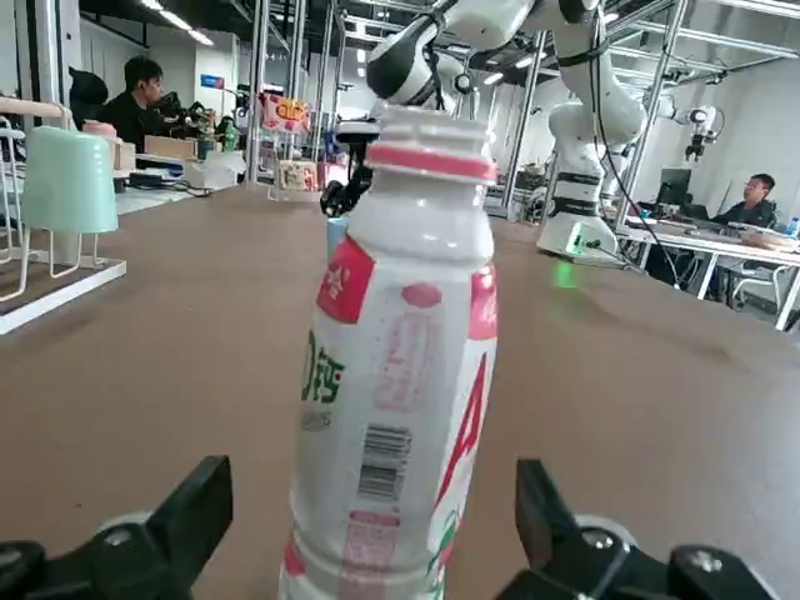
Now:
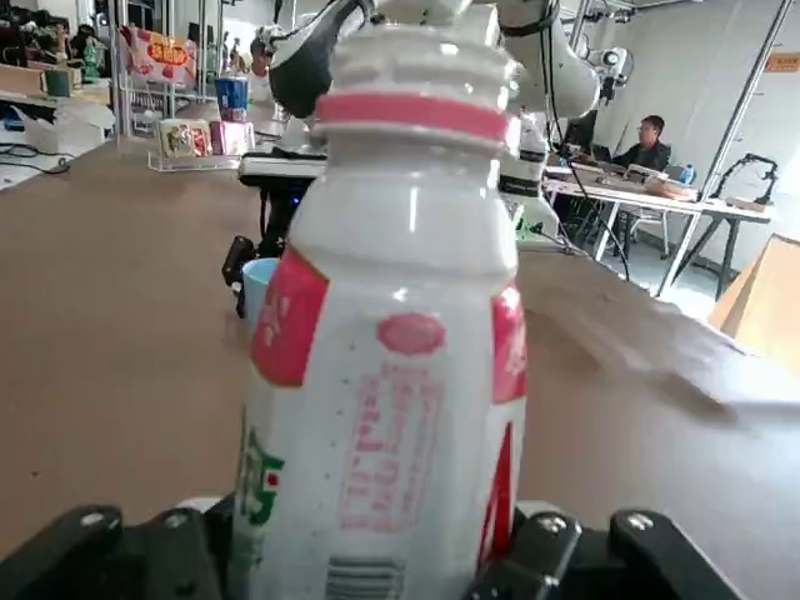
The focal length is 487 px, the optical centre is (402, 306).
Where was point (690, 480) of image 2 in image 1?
[671, 380]
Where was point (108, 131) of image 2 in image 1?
[240, 176]
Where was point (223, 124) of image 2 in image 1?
[327, 166]
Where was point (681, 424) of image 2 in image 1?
[683, 358]
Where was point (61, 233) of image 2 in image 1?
[206, 224]
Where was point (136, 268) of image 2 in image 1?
[255, 243]
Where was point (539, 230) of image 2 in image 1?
[596, 246]
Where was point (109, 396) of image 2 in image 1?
[234, 290]
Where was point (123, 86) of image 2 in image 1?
[254, 137]
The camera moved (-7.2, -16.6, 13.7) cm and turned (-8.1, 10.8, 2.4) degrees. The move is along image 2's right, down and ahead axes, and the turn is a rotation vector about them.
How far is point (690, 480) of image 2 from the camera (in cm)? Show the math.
Match in image 1: (671, 380)
Lens distortion: small
Corrected for the turn = (671, 380) rotated by (8.1, -10.8, -2.4) degrees = (561, 299)
Disparity in y = 299 − 480 = -181 px
Pixels from centre = 299 − 306 = -7 px
Depth = (focal length × move down − pixels from centre × move ahead) / disparity = (487 × (-16.6) − (-7) × 13.7) / (-181) = (-8084.2 − (-95.9)) / (-181) = -7988.3 / (-181) = 44.1 cm
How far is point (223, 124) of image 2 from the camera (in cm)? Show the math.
Match in image 1: (327, 166)
Lens distortion: small
Corrected for the turn = (327, 166) rotated by (8.1, -10.8, -2.4) degrees = (214, 84)
Disparity in y = 84 − 124 = -40 px
Pixels from centre = 84 − 306 = -222 px
Depth = (focal length × move down − pixels from centre × move ahead) / disparity = (487 × (-16.6) − (-222) × 13.7) / (-40) = (-8084.2 − (-3041.4)) / (-40) = -5042.8 / (-40) = 126.1 cm
